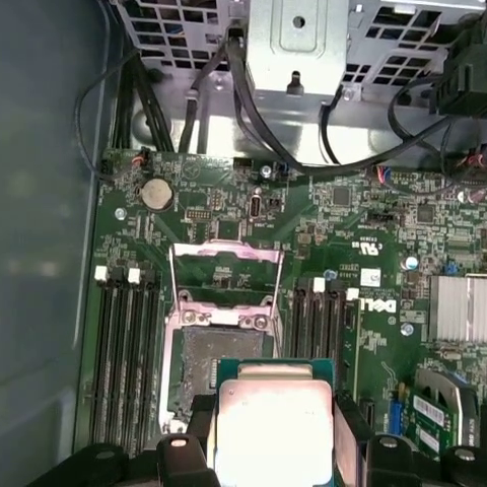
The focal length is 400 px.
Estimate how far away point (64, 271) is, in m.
0.231
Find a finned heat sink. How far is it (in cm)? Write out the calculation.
Pixel: (468, 305)
Opposite edges: (465, 342), (468, 277)
Span in the image = sqrt((468 - 465)**2 + (342 - 277)**2) = 65 px
Physical span ~ 4.2 cm
Depth = focal length * physical span / span in the image = 400 * 4.2 / 65 = 25.8 cm
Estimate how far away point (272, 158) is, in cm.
28.4
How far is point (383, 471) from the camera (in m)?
0.093
